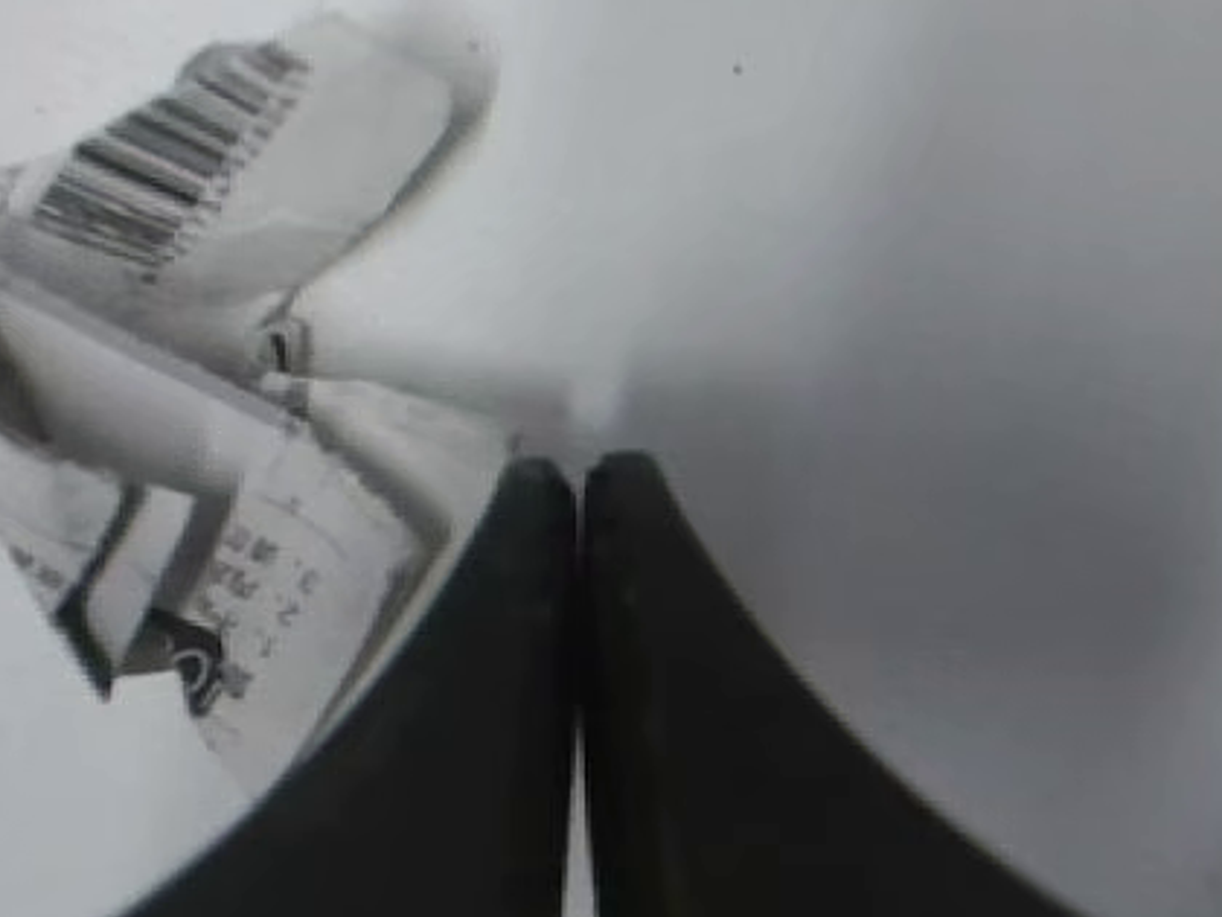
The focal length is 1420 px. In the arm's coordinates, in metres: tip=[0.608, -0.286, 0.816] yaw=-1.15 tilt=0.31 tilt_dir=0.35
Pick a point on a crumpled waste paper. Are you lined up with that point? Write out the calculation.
Crumpled waste paper: at (161, 388)
Spot straight below the gripper: (572, 469)
Offset right in the image ≈ -0.043 m
Offset up in the image ≈ 0.012 m
Image right, in the arm's axes = (cos(yaw), sin(yaw)) = (cos(-1.15), sin(-1.15)) = (0.408, -0.913)
Image up, in the arm's axes = (-sin(yaw), cos(yaw)) = (0.913, 0.408)
Move = offset right · image right + offset up · image up = -0.043 · (0.408, -0.913) + 0.012 · (0.913, 0.408) = (-0.007, 0.044) m
New position = tip + move = (0.608, -0.286) + (-0.007, 0.044) = (0.601, -0.242) m
Length of the move = √((-0.007)² + 0.044²) = 0.045 m
Lined up (within 0.02 m)? 0.045 ≥ 0.02, so no
